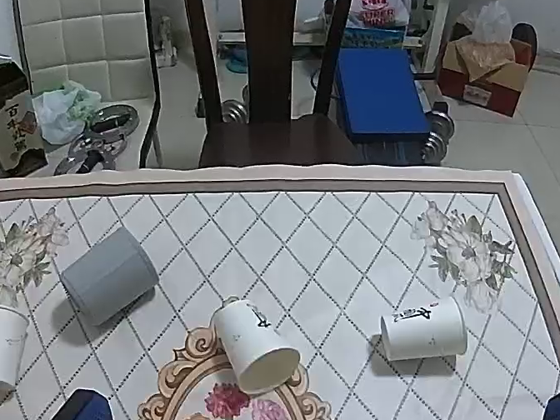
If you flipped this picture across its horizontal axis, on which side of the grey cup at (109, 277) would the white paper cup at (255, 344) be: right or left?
right
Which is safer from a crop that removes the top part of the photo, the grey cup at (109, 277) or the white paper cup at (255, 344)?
the white paper cup
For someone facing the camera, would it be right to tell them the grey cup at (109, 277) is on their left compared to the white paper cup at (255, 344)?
no
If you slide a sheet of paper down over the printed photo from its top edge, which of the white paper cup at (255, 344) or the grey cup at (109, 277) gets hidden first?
the grey cup
